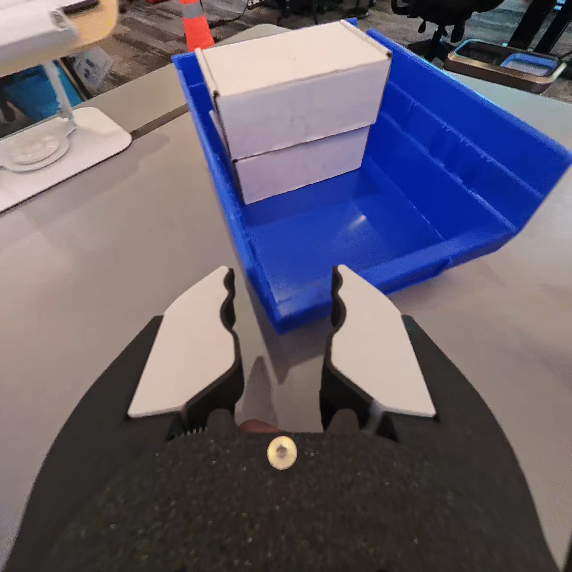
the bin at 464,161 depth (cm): 20
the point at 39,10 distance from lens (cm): 23
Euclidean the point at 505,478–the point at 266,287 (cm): 11
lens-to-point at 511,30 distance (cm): 204
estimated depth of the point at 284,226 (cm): 26
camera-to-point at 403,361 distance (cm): 7
